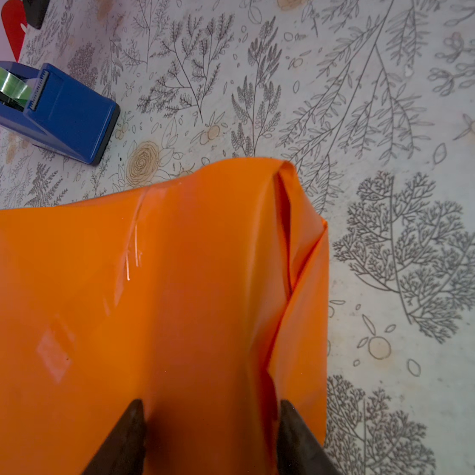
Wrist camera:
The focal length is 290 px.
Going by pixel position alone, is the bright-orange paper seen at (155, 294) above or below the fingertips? Above.
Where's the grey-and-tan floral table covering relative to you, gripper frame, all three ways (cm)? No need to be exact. Right 11 cm, up 9 cm, forward 9 cm.
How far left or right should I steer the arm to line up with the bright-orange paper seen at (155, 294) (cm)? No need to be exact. Left 2 cm.
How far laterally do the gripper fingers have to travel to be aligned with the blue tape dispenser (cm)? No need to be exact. Left 14 cm.
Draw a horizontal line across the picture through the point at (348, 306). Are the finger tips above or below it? Below.
